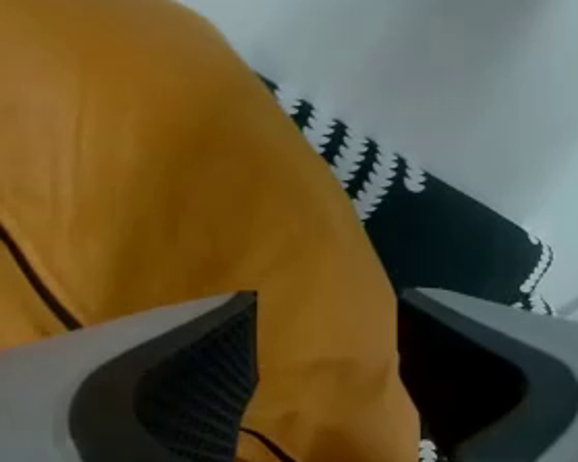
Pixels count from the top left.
Distance of the point at [440, 179] relative to the point at [318, 32]? Measure in cm.
Approx. 36.6 cm
Estimate the distance between the camera and the point at [440, 179]. Measure in cm.
Approx. 56.0 cm
depth check: the point at [318, 32] vs the point at [458, 168], which is farther
The point at [458, 168]
Kindly provide the distance between the point at [365, 81] and the point at [338, 137]. Measure in cm.
Approx. 10.1 cm
